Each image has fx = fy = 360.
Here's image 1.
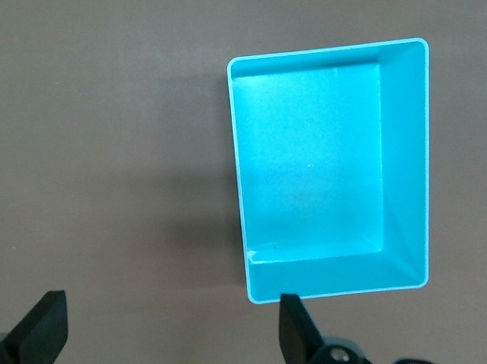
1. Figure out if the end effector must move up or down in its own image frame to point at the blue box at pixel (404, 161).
up
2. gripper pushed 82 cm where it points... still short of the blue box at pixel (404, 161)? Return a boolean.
false
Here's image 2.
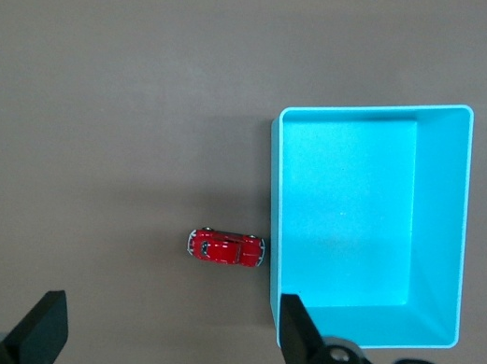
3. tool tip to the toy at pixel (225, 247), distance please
37 cm
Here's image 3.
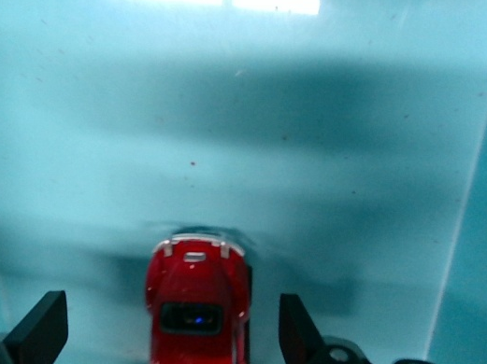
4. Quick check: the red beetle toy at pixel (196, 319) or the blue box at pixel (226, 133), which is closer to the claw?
the red beetle toy
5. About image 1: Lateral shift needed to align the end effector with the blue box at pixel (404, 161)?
right 29 cm
